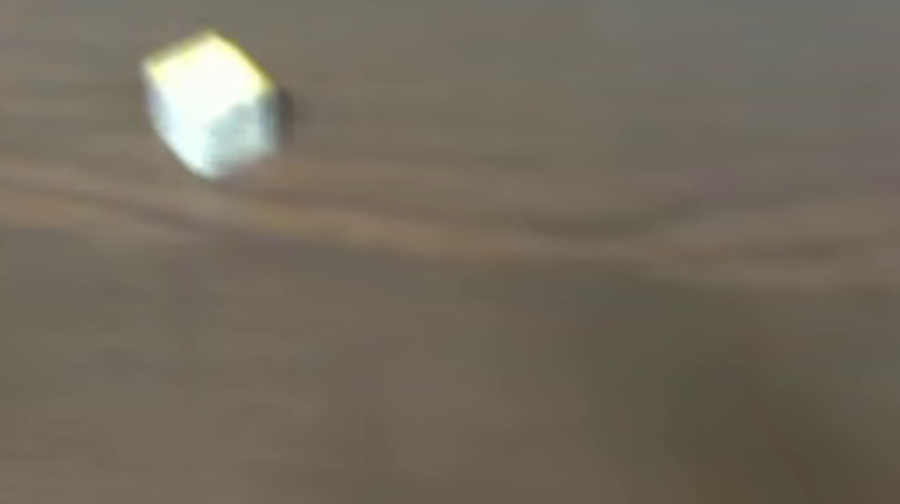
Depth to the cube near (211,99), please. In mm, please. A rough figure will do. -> 378 millimeters
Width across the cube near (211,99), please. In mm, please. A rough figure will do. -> 43 millimeters
